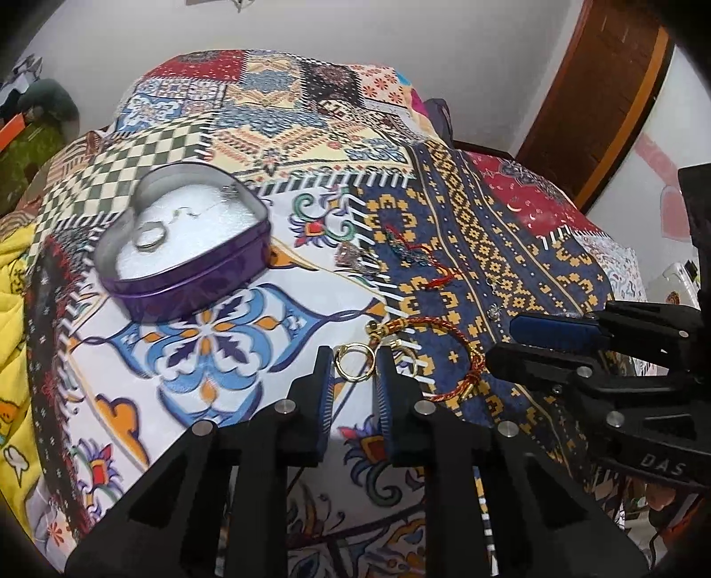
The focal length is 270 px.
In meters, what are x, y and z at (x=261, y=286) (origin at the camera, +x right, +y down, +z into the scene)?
(-0.051, 0.000, 0.140)

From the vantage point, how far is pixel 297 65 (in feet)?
1.637

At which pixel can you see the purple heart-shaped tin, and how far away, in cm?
[186,239], 12.3 cm

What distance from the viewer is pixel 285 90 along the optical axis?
1.483 feet

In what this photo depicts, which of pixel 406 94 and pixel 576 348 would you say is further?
pixel 406 94

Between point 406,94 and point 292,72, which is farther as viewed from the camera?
point 406,94

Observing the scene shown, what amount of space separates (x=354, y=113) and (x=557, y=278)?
498mm

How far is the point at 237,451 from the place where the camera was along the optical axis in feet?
0.207

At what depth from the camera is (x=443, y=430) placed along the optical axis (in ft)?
0.219

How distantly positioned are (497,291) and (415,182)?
4.30 inches

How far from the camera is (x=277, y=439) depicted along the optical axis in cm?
6.5

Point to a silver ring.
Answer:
[150,235]

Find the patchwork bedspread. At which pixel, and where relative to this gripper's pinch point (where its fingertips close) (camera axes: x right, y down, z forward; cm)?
(209, 337), offset (-6.9, -1.1, -1.7)

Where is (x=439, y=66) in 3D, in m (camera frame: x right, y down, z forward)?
(0.475, -1.263, 1.135)

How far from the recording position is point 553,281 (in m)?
0.169

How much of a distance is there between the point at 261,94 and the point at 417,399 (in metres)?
0.589

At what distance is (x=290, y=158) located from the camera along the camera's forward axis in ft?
0.605

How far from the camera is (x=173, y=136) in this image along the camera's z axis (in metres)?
0.173

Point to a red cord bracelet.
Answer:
(437, 351)

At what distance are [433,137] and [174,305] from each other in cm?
64.5

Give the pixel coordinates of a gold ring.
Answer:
(354, 363)
